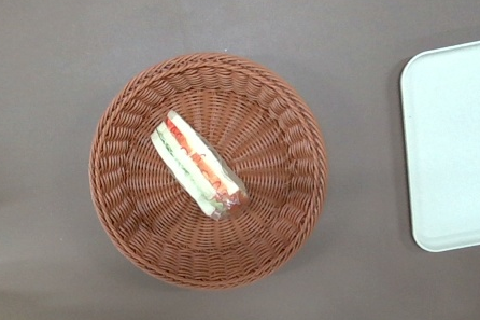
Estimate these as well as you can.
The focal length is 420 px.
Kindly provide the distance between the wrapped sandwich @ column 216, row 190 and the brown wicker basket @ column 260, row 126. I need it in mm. 138 mm
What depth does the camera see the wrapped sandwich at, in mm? 447 mm
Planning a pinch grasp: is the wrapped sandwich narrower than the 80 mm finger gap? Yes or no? Yes
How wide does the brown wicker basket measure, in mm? 288 mm
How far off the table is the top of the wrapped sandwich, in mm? 129 mm
